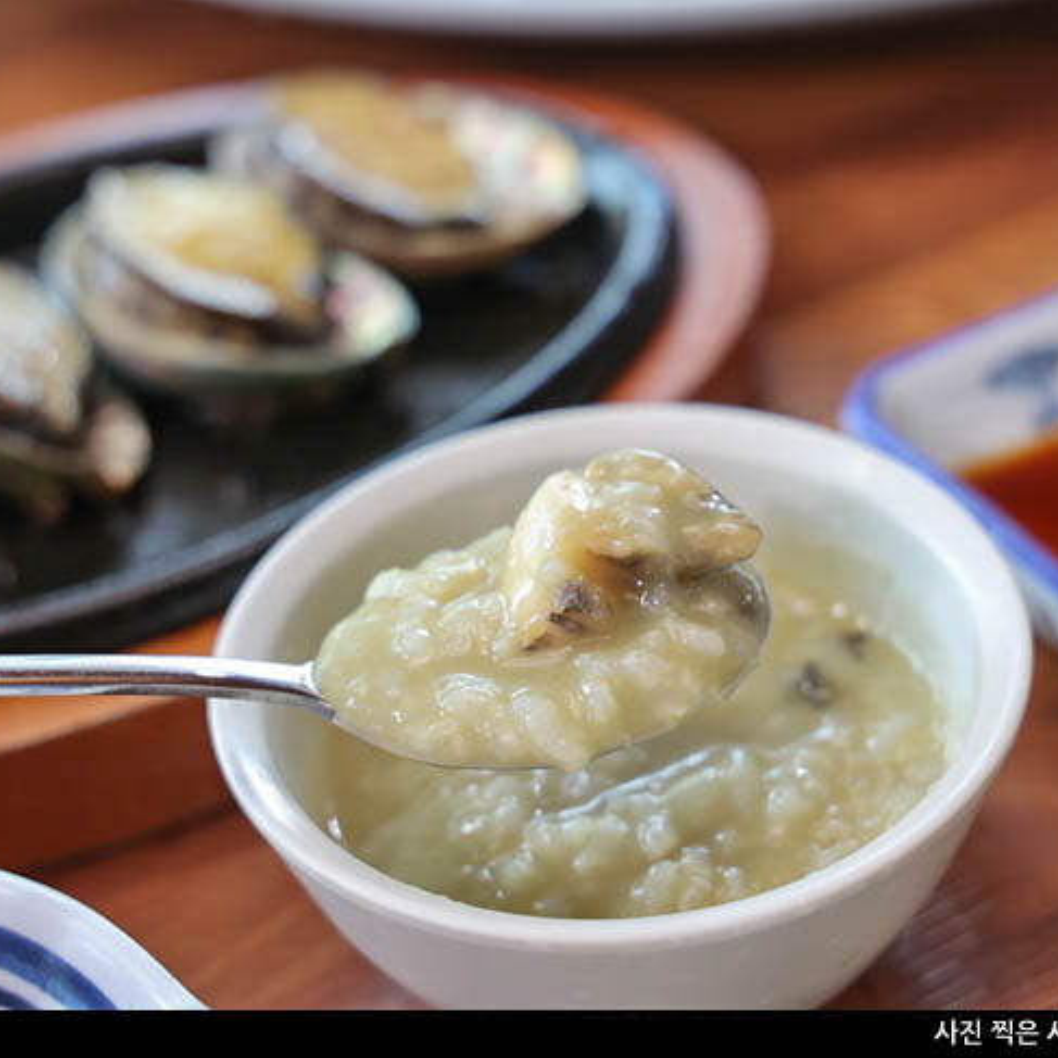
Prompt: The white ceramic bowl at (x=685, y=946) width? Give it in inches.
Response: 4.4 inches

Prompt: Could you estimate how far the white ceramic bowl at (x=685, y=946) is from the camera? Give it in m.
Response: 0.349 meters

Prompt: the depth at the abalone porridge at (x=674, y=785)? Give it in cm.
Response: 37.8 centimeters

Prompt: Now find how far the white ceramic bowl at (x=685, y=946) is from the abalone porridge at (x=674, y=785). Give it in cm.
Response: 3.3 centimeters

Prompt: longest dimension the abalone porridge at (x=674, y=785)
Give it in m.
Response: 0.082 meters

